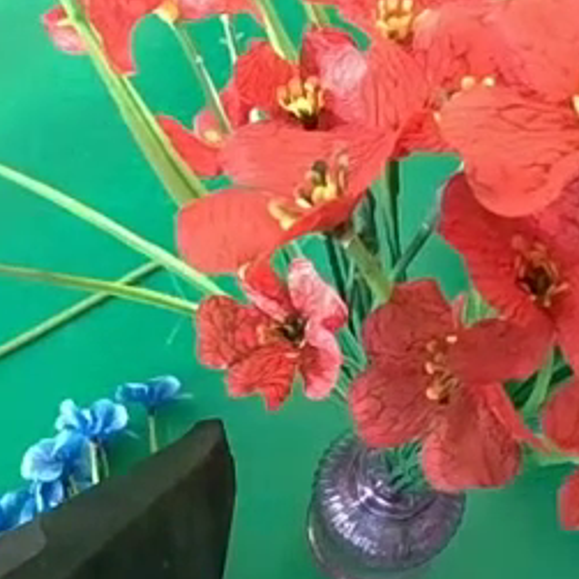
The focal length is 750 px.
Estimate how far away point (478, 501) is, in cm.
38.0
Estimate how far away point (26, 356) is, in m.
0.39
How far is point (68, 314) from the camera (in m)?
0.40
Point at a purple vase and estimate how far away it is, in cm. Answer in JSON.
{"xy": [384, 515], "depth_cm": 27.0}
